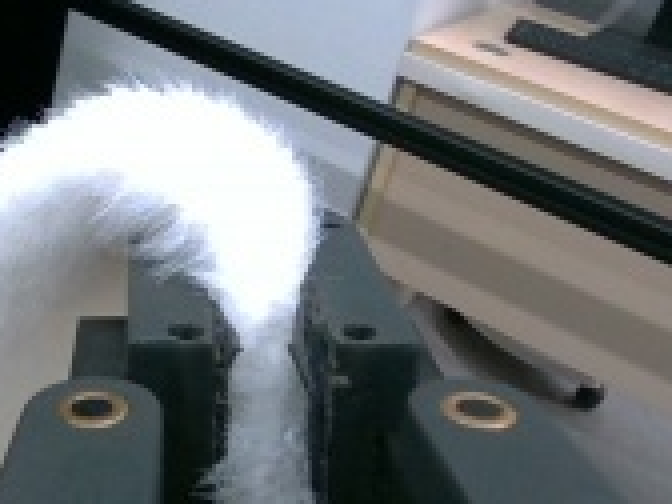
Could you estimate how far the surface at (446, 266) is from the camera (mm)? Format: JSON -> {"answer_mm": 1537}
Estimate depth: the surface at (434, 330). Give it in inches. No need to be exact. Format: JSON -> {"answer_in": 82}
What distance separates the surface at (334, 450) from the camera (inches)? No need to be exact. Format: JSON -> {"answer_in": 3}
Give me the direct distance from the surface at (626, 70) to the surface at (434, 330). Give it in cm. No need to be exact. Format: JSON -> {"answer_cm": 79}
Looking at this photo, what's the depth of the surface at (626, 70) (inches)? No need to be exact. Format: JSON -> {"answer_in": 59}
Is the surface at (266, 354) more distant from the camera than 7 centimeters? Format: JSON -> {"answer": true}
